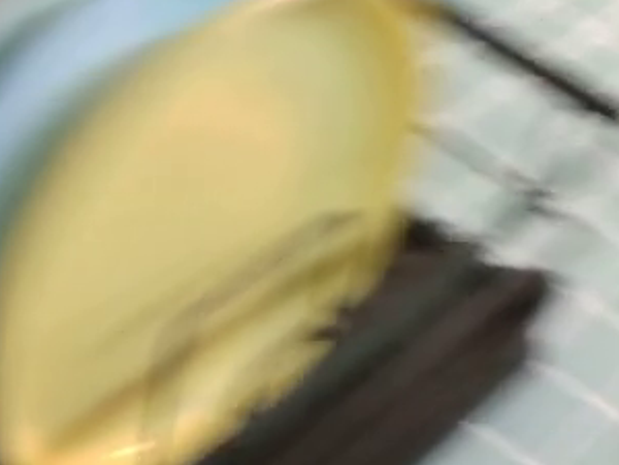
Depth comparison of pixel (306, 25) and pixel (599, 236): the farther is pixel (599, 236).
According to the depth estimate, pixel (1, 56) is 346 mm from the camera.
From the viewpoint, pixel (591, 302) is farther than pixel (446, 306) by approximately 85 mm.
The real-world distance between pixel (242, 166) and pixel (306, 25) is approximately 48 mm.
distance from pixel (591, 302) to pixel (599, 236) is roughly 50 mm
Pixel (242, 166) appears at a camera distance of 391 mm.
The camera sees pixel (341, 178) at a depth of 432 mm.
